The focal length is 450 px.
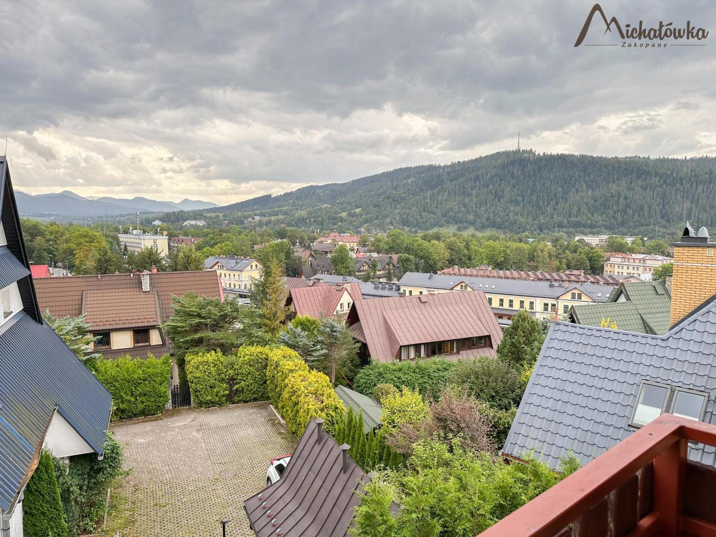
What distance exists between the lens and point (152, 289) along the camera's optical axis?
84.5ft

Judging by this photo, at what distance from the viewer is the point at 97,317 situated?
2262 cm

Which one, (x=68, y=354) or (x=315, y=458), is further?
(x=68, y=354)

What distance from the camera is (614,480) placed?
1271mm

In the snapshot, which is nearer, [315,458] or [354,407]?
[315,458]

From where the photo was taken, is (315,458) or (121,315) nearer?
(315,458)

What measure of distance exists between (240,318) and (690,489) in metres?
21.4

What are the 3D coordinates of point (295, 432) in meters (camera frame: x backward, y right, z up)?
(-15.29, -2.13, -5.62)

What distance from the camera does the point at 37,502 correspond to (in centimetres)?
818

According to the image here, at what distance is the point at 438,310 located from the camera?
26.7 metres

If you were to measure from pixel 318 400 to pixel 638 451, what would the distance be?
532 inches

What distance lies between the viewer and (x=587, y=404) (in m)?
9.30

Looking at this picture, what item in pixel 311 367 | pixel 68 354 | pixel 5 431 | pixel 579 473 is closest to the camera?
pixel 579 473

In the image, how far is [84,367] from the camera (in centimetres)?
1323

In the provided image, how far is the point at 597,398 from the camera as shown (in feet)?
30.4

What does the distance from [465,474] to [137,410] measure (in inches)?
601

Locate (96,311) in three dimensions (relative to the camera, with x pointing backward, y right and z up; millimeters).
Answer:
(-22891, -13392, -2230)

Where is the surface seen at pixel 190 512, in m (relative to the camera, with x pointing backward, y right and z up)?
(-11.45, -4.29, -6.25)

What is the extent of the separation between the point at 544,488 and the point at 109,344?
891 inches

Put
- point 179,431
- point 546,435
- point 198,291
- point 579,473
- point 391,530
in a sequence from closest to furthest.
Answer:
point 579,473
point 391,530
point 546,435
point 179,431
point 198,291

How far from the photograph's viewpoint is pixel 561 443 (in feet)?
29.7

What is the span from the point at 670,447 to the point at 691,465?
0.14 metres

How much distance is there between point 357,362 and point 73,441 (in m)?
16.1
